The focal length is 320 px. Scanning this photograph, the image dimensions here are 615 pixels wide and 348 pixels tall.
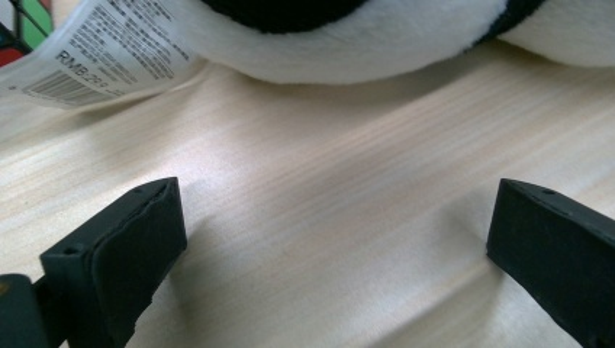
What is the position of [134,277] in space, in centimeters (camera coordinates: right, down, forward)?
(-3.6, 2.1, 6.5)

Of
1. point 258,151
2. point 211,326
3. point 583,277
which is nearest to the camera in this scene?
point 583,277

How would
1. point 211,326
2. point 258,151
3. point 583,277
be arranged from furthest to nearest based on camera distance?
point 258,151 → point 211,326 → point 583,277

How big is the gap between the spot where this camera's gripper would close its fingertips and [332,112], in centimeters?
3.1

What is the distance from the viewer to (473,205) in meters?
0.10

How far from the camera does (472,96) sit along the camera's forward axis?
121mm

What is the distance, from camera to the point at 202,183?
0.349ft

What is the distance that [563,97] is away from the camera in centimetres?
12.0

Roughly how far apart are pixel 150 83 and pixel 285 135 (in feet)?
0.17

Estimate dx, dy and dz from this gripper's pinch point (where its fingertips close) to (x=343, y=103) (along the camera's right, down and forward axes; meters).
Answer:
(0.004, -0.034, 0.006)

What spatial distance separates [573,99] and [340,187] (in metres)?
0.10

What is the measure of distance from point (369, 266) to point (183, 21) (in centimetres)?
8.6

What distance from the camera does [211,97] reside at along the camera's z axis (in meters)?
0.12

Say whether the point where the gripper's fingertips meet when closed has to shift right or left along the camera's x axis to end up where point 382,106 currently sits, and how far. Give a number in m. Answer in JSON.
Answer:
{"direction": "right", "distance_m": 0.019}

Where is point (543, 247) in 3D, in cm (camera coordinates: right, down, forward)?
(5.2, 1.6, 6.9)

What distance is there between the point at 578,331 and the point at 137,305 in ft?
0.30

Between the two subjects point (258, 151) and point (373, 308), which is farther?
point (258, 151)

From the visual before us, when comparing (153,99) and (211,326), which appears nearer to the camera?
(211,326)

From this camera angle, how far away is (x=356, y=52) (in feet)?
0.24

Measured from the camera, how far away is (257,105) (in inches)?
4.71

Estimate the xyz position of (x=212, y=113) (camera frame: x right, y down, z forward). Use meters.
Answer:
(-0.036, -0.023, 0.118)

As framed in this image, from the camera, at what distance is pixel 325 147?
11.2 centimetres

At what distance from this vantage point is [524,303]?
9.0 cm

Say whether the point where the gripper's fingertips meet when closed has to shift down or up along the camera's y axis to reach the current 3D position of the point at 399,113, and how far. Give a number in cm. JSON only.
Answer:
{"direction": "up", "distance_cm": 3.0}

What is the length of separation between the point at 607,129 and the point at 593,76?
0.03m

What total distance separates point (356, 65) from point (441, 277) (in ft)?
0.21

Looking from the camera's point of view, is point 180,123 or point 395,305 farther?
point 180,123
